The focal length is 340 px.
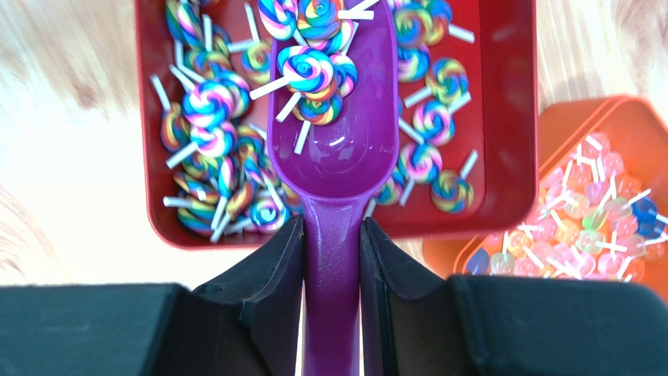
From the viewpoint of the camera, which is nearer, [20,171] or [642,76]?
[20,171]

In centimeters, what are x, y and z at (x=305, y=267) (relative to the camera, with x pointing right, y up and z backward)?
(-0.9, -3.1, -12.8)

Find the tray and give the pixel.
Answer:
(510, 117)

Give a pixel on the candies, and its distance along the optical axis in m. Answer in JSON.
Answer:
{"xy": [205, 109], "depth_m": 0.202}

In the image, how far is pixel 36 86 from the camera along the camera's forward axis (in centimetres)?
22.6

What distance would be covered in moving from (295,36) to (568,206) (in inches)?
11.06

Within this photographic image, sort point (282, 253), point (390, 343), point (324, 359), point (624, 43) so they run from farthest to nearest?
point (624, 43)
point (324, 359)
point (282, 253)
point (390, 343)

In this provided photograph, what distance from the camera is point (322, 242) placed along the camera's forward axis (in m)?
0.12

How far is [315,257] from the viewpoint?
0.12m

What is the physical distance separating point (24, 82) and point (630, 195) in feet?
1.58

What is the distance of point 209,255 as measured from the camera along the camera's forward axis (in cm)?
25.9

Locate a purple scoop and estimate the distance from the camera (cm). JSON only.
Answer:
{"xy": [333, 149], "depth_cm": 14.0}

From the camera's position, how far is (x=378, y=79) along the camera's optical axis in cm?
13.4

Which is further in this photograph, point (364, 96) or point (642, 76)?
point (642, 76)

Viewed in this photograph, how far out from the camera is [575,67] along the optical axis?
0.920 feet

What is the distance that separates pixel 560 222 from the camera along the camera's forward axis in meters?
0.29

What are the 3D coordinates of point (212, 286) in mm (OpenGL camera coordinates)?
(-26, -22, -76)

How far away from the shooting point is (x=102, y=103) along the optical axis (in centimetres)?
23.3

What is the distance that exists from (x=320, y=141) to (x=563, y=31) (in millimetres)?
262

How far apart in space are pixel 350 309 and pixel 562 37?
29.2cm
